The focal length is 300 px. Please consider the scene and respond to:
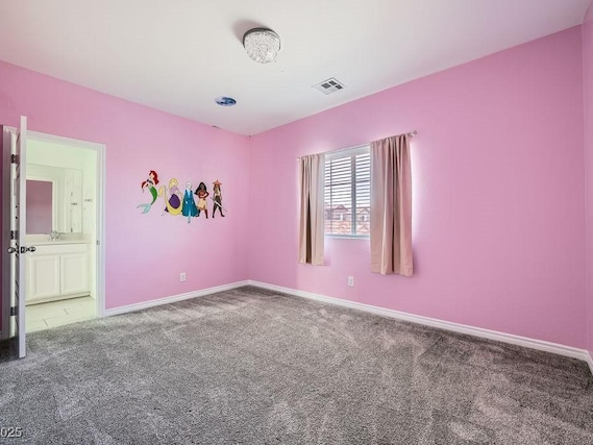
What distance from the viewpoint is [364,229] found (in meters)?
3.84

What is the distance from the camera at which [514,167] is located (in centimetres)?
273

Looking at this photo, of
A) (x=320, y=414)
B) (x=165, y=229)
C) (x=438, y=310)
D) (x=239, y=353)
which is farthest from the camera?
(x=165, y=229)

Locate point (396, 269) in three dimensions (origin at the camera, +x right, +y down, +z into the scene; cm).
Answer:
(115, 54, 343)

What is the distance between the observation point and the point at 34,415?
70.8 inches

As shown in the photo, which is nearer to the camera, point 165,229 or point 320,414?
point 320,414

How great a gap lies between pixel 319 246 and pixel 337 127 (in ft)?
5.42

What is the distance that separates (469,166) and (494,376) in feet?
6.18

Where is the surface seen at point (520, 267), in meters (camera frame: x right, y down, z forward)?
(2.02, 0.40, 2.71)

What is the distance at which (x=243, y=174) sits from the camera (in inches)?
207

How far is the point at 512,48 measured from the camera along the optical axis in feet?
9.01

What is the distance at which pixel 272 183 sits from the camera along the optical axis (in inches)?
195

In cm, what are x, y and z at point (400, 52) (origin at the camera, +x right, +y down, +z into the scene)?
(98, -161, 283)

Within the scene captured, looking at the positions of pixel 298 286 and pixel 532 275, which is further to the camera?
pixel 298 286

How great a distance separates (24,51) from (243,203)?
3.22m

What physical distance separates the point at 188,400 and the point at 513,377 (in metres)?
2.31

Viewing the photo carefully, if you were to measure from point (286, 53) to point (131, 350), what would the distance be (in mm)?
3067

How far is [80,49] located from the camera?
275 cm

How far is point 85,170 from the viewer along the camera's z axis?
192 inches

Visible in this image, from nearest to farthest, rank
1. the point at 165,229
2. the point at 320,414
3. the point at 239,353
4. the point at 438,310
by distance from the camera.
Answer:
the point at 320,414, the point at 239,353, the point at 438,310, the point at 165,229

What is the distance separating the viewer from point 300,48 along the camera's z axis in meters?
2.75

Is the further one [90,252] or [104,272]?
[90,252]

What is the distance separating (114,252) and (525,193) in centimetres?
445
